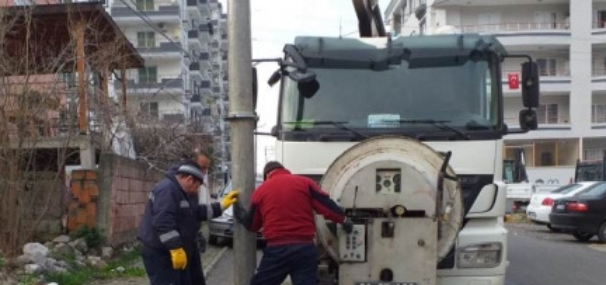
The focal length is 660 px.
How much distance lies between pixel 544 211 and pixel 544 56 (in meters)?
26.9

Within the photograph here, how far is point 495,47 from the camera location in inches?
271

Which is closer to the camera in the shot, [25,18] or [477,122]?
[477,122]

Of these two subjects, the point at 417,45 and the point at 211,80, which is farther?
the point at 211,80

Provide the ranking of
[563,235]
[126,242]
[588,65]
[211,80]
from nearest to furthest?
[126,242] < [563,235] < [588,65] < [211,80]

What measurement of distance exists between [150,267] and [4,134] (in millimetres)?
4578

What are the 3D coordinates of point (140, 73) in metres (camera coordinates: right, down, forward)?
(-12.82, -5.44, 52.00)

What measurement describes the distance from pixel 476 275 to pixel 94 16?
9.07 meters

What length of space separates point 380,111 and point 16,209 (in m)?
5.53

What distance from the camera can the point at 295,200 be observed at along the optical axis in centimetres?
546

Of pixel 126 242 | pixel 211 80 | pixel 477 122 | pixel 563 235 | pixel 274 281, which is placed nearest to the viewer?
pixel 274 281

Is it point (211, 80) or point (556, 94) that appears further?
point (211, 80)

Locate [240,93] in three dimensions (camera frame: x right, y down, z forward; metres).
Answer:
(-0.57, -0.45, 6.04)

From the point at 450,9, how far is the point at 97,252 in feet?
119

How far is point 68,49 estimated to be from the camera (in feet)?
35.0

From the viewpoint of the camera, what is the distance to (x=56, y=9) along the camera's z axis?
1195cm

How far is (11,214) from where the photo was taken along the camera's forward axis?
29.7 ft

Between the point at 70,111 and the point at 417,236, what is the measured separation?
296 inches

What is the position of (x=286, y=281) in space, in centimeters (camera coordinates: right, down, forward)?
(-16, 133, 632)

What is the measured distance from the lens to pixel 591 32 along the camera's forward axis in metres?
42.4

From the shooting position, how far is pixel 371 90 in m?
6.81

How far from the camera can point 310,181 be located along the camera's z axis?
555cm

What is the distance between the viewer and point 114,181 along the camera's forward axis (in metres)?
10.9
